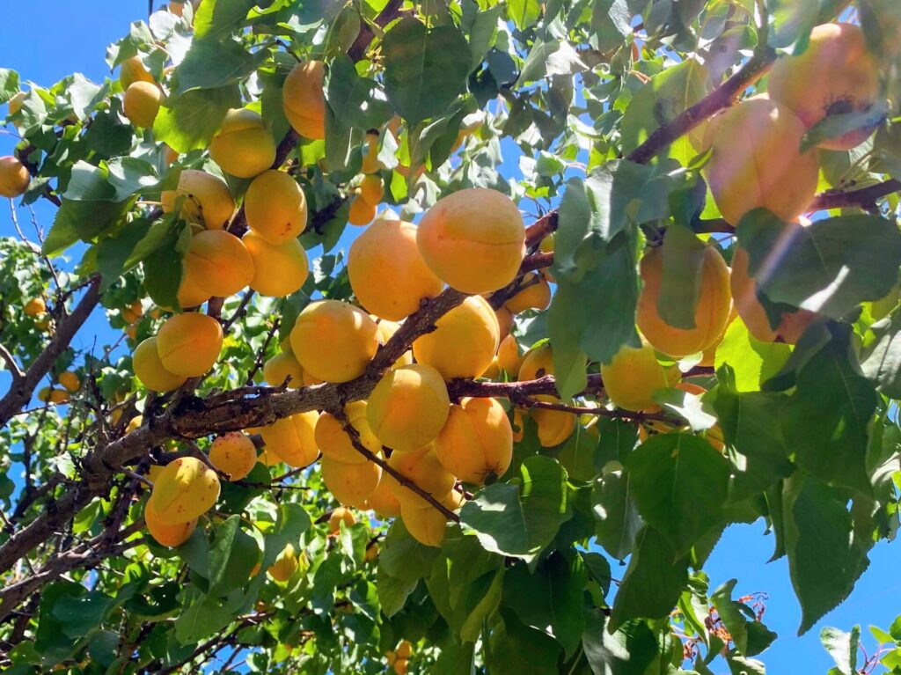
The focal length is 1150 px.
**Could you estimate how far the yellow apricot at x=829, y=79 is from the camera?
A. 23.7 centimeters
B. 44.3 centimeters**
B

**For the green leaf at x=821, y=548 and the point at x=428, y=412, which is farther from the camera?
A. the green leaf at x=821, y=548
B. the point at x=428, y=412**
B

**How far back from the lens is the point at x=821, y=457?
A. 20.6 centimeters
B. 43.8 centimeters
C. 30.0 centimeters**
B

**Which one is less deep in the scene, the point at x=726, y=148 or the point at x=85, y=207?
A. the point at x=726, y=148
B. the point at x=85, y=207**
A

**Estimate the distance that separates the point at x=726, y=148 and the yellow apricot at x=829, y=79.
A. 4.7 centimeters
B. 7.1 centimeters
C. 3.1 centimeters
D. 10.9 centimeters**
A

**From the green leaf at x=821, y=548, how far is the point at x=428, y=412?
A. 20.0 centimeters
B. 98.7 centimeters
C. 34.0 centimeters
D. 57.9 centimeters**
A

